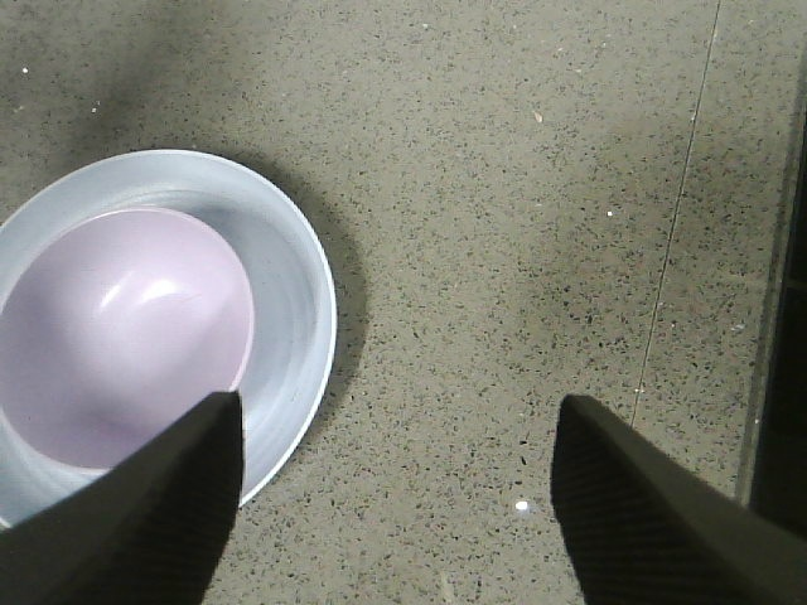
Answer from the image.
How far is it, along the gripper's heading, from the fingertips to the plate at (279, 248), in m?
The along-axis distance from the fingertips to the plate at (279, 248) works out to 0.251 meters.
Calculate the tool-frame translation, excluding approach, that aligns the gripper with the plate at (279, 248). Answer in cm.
Aligning the claw with the plate at (279, 248) in the end effector's frame takes 7.1 centimeters to the left and 4.3 centimeters down.
